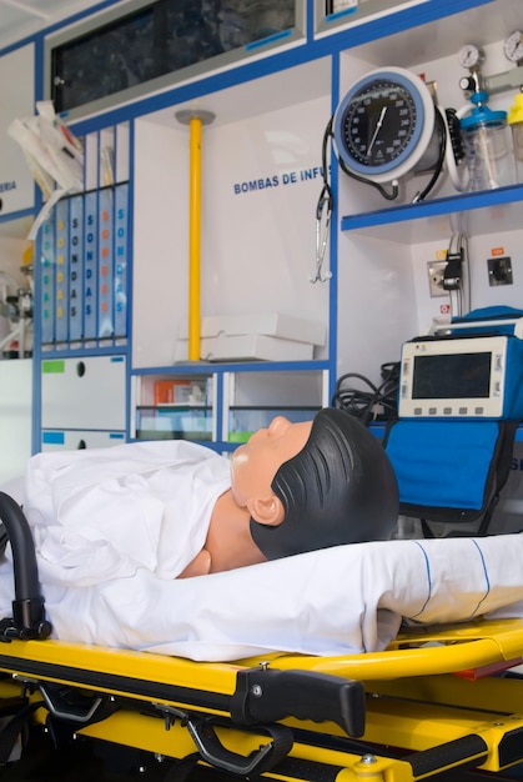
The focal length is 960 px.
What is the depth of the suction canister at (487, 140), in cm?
275.2
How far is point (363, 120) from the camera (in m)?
2.711
